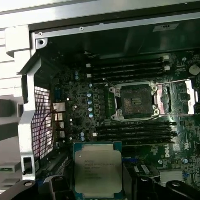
Between the cpu at (97, 168) and the surface at (49, 108), the one that comes first in depth is the cpu at (97, 168).
From the cpu at (97, 168) to the surface at (130, 88) it is 21.2 cm.
The depth gap between the surface at (151, 28) and the farther surface at (193, 126) is 12.4 cm.
Relative to the camera, the surface at (130, 88) sits at a depth of 33.3 cm.
The surface at (89, 117) has a depth from the camera of 33.5 cm.
